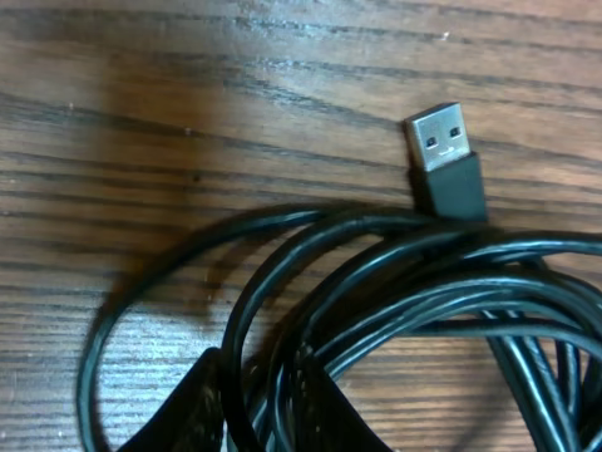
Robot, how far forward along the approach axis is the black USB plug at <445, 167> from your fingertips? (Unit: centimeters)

2.6 cm.

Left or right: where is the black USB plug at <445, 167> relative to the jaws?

Right.

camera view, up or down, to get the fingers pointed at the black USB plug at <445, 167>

Up.

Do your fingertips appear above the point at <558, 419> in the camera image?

Yes.

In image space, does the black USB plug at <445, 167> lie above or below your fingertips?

Above.

